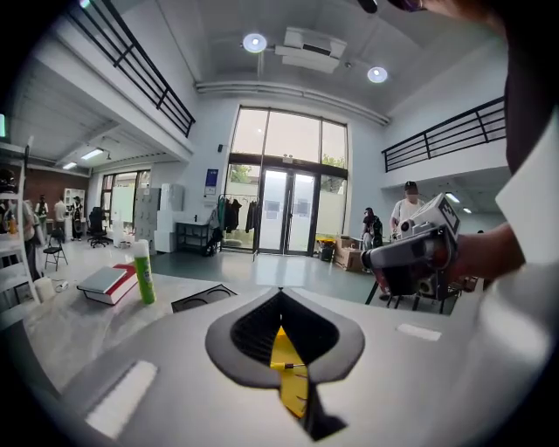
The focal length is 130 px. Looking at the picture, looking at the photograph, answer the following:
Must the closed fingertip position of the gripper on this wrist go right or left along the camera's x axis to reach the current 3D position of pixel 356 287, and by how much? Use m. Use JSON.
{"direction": "right", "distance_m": 1.403}

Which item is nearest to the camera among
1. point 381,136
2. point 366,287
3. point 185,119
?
point 366,287

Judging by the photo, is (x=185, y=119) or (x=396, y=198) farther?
(x=396, y=198)

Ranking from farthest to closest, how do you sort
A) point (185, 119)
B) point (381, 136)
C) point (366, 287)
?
point (381, 136) > point (185, 119) > point (366, 287)

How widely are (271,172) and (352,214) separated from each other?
265.0cm

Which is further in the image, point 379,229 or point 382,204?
point 382,204

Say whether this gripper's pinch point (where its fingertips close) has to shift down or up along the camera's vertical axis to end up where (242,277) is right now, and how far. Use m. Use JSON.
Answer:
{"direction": "down", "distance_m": 0.925}

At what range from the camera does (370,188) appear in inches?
140.39

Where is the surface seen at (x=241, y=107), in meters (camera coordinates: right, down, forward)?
(-1.213, -3.684, 3.335)

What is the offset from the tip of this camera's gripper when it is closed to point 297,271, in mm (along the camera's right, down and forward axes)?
(383, 1005, 2618)

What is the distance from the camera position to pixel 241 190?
3.491 metres

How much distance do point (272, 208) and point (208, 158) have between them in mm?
2232

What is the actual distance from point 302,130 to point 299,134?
0.220 meters

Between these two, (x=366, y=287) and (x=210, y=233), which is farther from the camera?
(x=210, y=233)

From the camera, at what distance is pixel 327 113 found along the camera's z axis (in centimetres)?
340.5

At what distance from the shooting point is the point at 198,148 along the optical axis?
3010mm

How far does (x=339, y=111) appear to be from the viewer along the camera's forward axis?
11.032 ft

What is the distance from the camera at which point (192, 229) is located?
2.978 metres

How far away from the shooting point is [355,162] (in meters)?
3.493

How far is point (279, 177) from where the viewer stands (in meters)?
3.645

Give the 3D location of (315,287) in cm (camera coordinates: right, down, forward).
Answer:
(62.1, 111.9, 206.4)

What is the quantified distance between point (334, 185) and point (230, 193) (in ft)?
10.228

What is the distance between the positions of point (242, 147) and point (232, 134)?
1.595ft

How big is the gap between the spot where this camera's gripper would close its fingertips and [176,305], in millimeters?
406

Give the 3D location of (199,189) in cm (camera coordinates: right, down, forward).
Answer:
(-208.5, -85.0, 308.1)

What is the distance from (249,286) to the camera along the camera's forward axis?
0.611m

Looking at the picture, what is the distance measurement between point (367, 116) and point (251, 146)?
4112 mm
